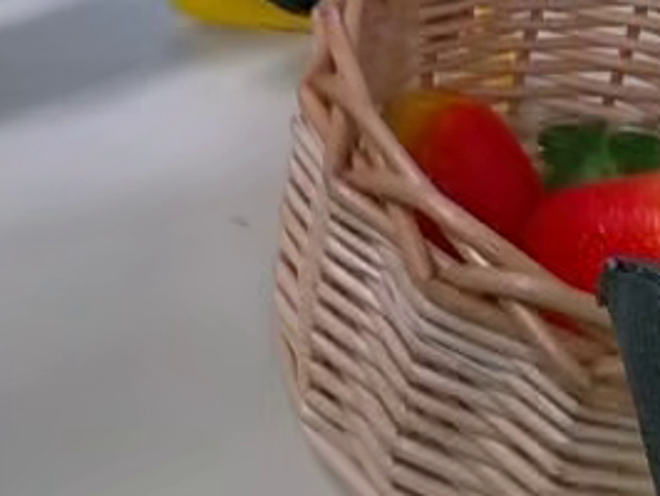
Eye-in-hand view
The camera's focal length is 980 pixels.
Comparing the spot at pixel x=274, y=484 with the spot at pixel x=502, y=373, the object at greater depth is the spot at pixel x=274, y=484.
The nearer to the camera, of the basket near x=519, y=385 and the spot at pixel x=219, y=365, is the basket near x=519, y=385.
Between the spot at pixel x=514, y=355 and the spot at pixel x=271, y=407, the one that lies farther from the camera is the spot at pixel x=271, y=407.
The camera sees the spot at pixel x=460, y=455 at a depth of 21.0cm.
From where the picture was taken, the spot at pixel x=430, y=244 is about 19.1cm away.
